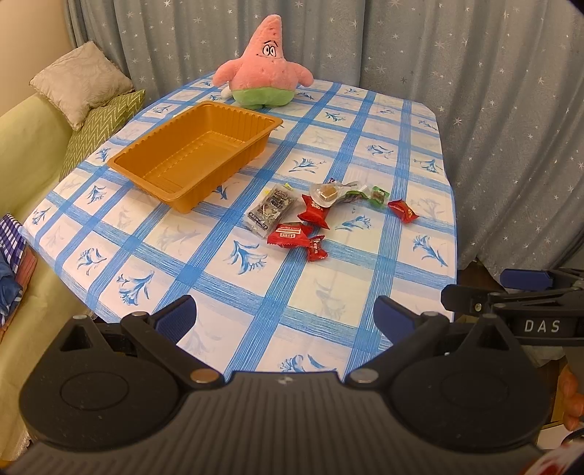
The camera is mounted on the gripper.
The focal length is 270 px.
What are the camera-frame x, y, z coordinates of the pink star plush toy, in inches? The axes are x right, y down, z forward.
[-2.2, -13.7, 21.7]
Relative to the camera, what is the 3D location of the red candy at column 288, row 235? Give three values in inches along the axes x right, y down, z forward.
[0.2, 0.2, 13.2]
Tell me the coordinates of the red wrapper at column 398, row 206 in the camera's frame of reference, where the axes are x right, y down, z forward, in inches.
[6.9, -1.5, 15.6]
